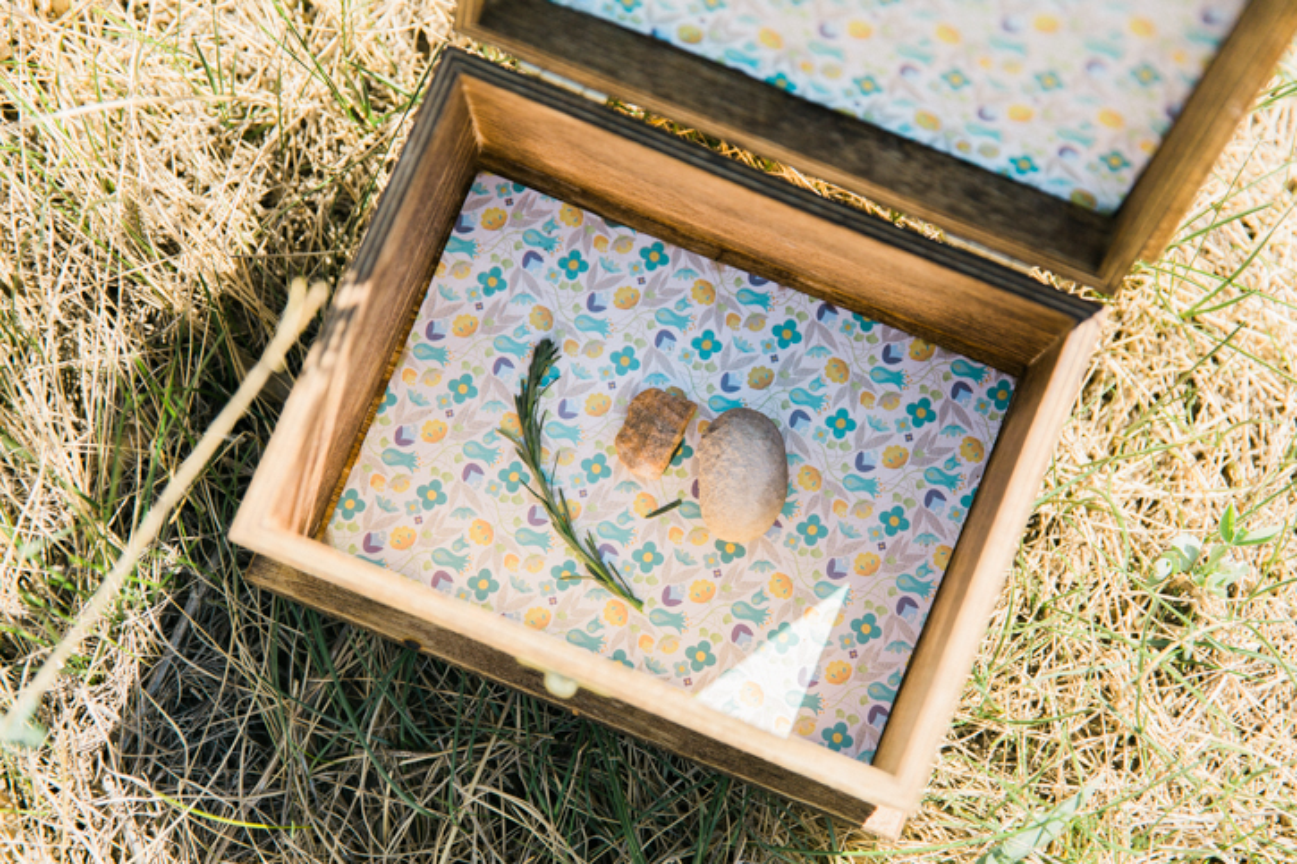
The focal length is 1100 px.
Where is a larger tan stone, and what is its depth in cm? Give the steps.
Position in the image: (741, 474)
Edge pixels: (737, 542), (745, 408)
Size in the image = √((745 - 737)² + (542 - 408)²) = 134 px
Physical size ≈ 4.5 cm
Distance from the camera = focal length · physical size / size in the image = 1100 · 4.5 / 134 = 36.9 cm
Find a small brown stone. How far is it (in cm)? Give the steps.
Position in the image: (653, 432)
Edge pixels: (632, 473), (669, 394)
Size in the image = √((669 - 632)² + (473 - 394)²) = 87 px
Physical size ≈ 3.0 cm
Distance from the camera = focal length · physical size / size in the image = 1100 · 3.0 / 87 = 37.9 cm
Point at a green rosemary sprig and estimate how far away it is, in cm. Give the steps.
Position in the image: (542, 478)
Edge pixels: (532, 356), (639, 610)
Size in the image = √((639 - 532)² + (610 - 356)²) = 276 px
Physical size ≈ 9.5 cm
Distance from the camera = focal length · physical size / size in the image = 1100 · 9.5 / 276 = 37.9 cm
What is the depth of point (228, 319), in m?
0.418
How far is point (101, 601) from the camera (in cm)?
39.7
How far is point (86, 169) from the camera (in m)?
0.413
